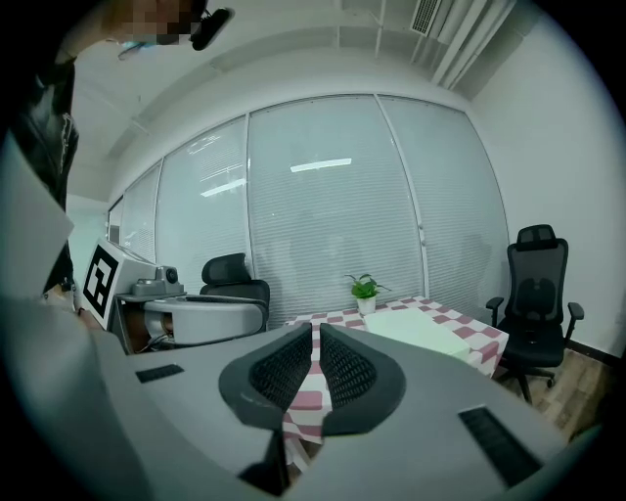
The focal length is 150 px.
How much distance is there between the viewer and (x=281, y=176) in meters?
0.93

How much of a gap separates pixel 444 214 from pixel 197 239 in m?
1.84

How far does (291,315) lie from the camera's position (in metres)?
0.91

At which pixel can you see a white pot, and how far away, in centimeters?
[367,306], 71.5 centimeters

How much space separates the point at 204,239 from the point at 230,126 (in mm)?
1021

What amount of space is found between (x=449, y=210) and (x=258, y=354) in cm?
131.4

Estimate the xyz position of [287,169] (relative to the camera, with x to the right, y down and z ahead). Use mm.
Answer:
(-187, -548, 924)

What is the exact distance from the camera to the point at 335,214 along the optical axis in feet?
2.94

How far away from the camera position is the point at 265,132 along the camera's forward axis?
0.95 m

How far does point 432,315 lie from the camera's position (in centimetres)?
53.9

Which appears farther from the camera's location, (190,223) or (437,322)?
(190,223)

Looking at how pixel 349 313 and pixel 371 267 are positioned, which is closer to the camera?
pixel 349 313

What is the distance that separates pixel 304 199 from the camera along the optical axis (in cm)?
91.2

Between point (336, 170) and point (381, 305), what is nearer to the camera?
point (381, 305)

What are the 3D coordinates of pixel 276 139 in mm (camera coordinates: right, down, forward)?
(-286, -831, 938)

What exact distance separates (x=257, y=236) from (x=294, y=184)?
0.42m

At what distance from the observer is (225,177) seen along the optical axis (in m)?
0.96

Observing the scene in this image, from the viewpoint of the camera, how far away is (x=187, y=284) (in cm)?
96.4
